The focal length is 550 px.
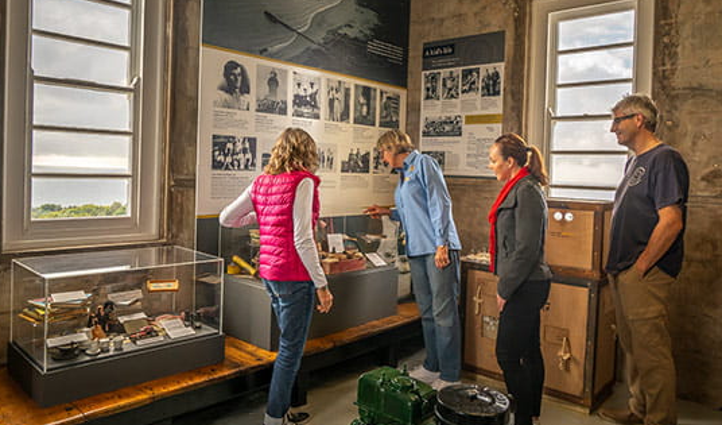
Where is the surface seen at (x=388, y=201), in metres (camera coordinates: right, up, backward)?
(0.30, 0.12, -6.04)

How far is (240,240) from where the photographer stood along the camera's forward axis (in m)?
4.39

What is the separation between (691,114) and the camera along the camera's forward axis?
4.31 metres

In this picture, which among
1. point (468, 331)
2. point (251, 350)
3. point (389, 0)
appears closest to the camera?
point (251, 350)

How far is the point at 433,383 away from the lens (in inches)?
162

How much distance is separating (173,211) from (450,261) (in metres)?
2.09

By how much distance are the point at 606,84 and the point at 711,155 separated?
40.1 inches

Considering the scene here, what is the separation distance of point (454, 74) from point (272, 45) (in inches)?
79.1

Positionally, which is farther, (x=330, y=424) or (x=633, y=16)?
(x=633, y=16)

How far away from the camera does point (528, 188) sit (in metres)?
3.14

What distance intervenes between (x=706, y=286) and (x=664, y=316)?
4.05ft

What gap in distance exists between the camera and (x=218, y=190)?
431 cm

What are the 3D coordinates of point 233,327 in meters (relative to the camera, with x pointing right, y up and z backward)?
(-0.95, -0.86, -4.08)

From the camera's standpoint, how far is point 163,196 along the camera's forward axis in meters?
4.02

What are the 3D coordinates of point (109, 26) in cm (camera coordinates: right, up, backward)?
(-171, 126, -371)

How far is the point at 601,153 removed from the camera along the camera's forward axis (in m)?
4.83

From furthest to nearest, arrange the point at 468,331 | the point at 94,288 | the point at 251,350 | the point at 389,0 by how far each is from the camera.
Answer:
the point at 389,0 > the point at 468,331 > the point at 251,350 > the point at 94,288

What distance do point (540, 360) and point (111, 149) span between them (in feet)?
10.2

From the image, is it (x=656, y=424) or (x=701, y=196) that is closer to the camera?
(x=656, y=424)

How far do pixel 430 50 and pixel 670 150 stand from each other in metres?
3.15

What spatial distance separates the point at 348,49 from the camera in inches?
212

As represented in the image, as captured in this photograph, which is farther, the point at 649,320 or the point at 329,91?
the point at 329,91

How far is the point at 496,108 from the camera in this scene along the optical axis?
5.42 m
